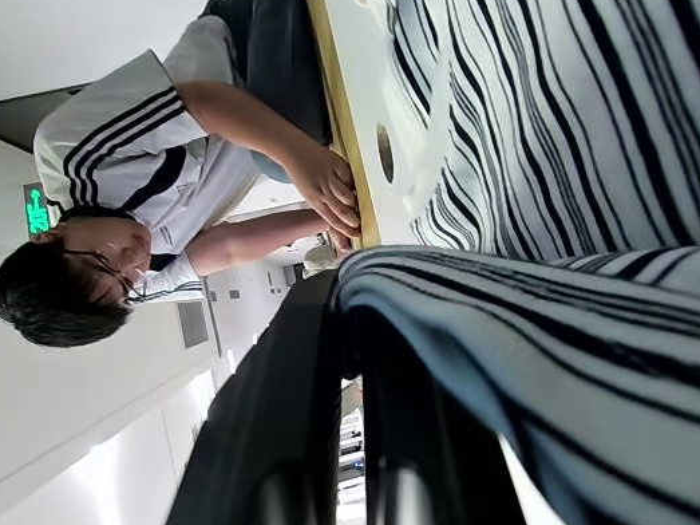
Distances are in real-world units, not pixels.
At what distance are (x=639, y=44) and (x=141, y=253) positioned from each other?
864 mm

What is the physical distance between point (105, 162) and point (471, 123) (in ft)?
2.637

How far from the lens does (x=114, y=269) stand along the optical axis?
0.752 m

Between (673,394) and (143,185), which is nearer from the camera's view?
(673,394)

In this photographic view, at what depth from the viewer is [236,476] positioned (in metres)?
0.054

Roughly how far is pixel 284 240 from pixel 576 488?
965 mm

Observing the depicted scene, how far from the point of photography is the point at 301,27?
721mm

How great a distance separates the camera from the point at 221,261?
3.244 feet

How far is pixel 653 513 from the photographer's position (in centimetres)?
4.4

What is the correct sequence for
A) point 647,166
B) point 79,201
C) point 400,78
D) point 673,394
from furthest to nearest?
point 79,201, point 400,78, point 647,166, point 673,394

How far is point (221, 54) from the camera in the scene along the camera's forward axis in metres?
0.901

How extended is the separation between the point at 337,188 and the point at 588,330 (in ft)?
1.890

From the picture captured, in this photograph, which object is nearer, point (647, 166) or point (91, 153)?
point (647, 166)

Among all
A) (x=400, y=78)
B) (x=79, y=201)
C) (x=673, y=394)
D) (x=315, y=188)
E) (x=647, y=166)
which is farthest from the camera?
(x=79, y=201)

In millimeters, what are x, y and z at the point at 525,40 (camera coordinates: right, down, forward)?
(48, -60, 109)

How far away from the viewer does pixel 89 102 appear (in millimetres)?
738

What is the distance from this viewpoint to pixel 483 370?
64 millimetres

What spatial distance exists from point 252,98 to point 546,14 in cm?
70.3

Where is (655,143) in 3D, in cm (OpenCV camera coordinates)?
(6.3, -2.5, 8.2)

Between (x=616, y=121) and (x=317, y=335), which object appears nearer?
(x=317, y=335)

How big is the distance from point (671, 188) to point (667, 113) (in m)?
0.015

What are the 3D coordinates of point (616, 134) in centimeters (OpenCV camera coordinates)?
(6.0, -2.9, 9.1)

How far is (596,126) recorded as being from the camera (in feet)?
0.310
